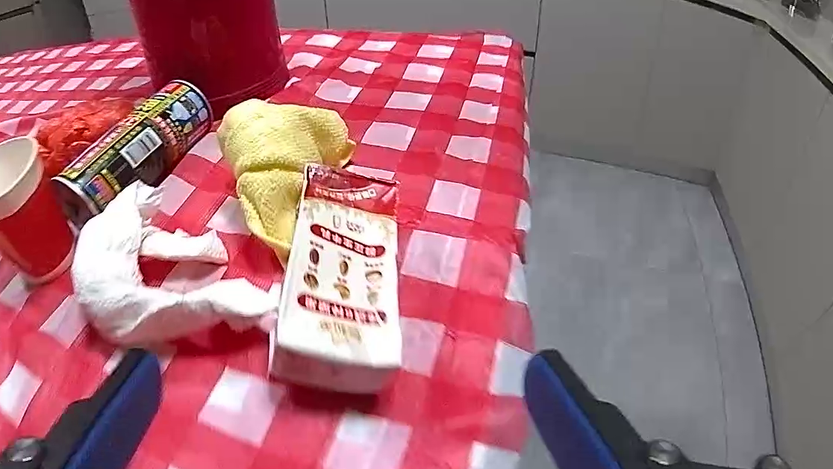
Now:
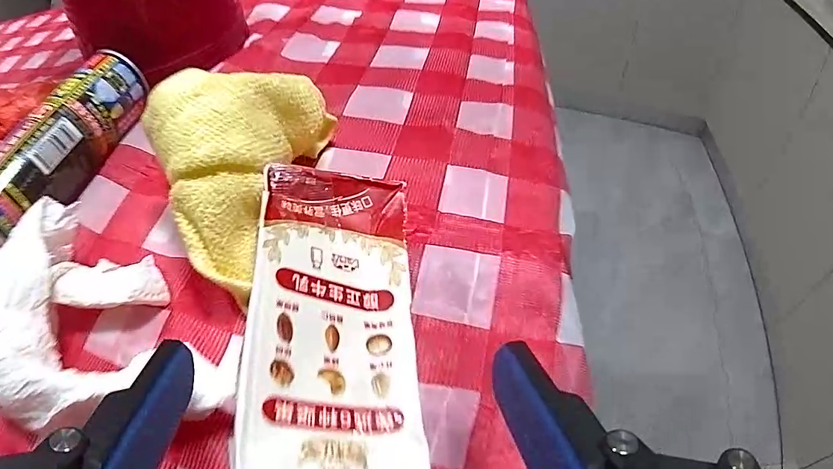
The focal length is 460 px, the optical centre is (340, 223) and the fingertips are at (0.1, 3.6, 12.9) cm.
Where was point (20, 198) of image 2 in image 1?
[113, 182]
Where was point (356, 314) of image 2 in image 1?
[360, 257]
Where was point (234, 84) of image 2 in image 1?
[284, 112]
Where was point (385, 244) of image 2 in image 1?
[382, 218]
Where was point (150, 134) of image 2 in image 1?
[223, 141]
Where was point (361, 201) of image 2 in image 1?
[368, 192]
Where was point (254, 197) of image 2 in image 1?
[296, 188]
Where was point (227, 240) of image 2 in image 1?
[276, 214]
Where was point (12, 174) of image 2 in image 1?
[107, 164]
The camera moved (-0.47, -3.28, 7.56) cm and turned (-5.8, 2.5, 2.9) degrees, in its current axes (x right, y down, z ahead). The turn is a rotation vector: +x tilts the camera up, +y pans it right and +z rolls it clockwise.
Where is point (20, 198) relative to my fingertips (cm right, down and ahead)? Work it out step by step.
Match in image 1: (113, 182)
Lens distortion: too large to triangulate
Depth ≈ 18.2 cm
Right of the camera ≈ -15.4 cm
Down from the camera ≈ -1.2 cm
Offset = (right, down, depth) - fingertips = (-15.4, -1.2, 18.2) - (0.1, 3.6, 12.9) = (-15.5, -4.8, 5.3) cm
If I closed now, would that point be between the fingertips? no
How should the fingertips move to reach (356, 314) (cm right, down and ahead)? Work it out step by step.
Match in image 1: (360, 257)
Lens distortion: small
Without the rotation = (360, 257) rotated by (5.8, -2.5, -2.9) degrees = (340, 210)
Disparity in y = 210 - 314 = -104 px
Pixels from centre = 210 - 223 = -13 px
Depth = (focal length * move down - pixels from centre * move ahead) / disparity = (460 * (-3.28) - (-13) * 7.56) / (-104) = (-1508.8 - (-98.28)) / (-104) = -1410.52 / (-104) = 13.6 cm
Right of the camera = (x - centre x) * depth / focal length = (356 - 340) * 13.6 / 460 = 0.5 cm
Down from the camera = (y - centre y) * depth / focal length = (314 - 223) * 13.6 / 460 = 2.7 cm
Offset = (right, down, depth) - fingertips = (0.5, 2.7, 13.6) - (0.1, 3.6, 12.9) = (0.4, -0.9, 0.7) cm
If I closed now, would that point be between the fingertips? maybe
